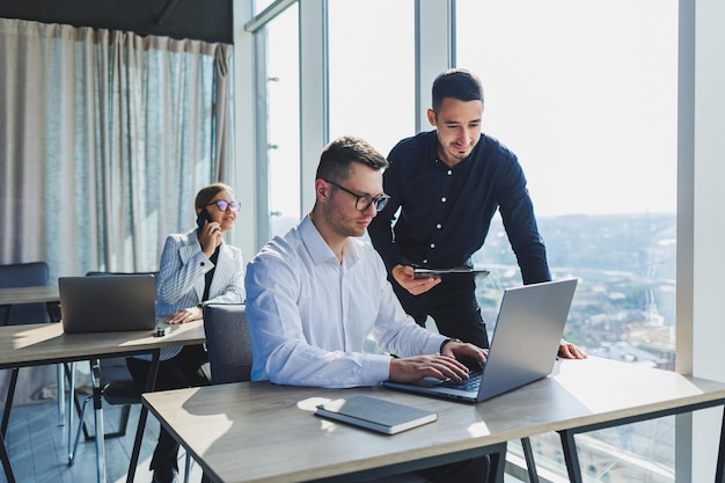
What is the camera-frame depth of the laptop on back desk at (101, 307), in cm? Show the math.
Edge pixels: (60, 304), (155, 301)
Real size across the view ≈ 38.6 cm
Size in the image = √((155 - 60)² + (304 - 301)²) = 95 px
Focal length ≈ 710 px
Distance = focal length · real size / size in the image = 710 · 38.6 / 95 = 288.5 cm
